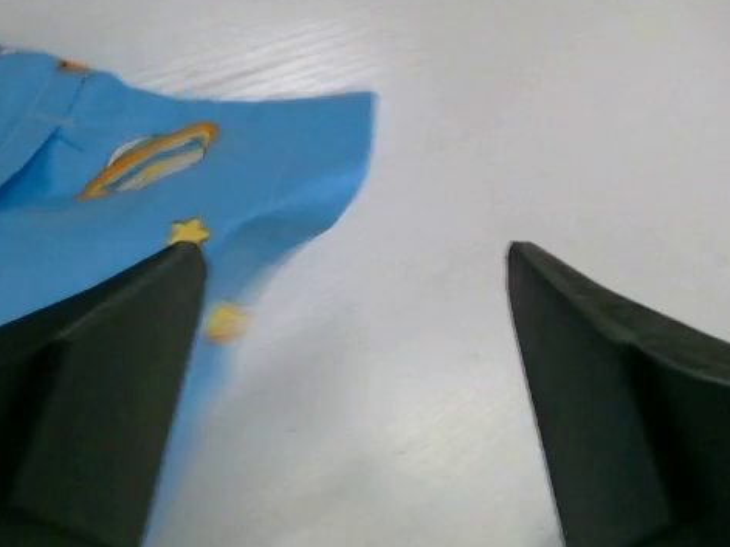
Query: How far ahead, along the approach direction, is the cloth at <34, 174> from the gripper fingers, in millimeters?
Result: 71
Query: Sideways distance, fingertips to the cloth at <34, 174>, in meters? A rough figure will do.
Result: 0.13 to the left
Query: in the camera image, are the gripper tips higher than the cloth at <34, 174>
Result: no
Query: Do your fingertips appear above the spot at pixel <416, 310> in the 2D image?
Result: yes
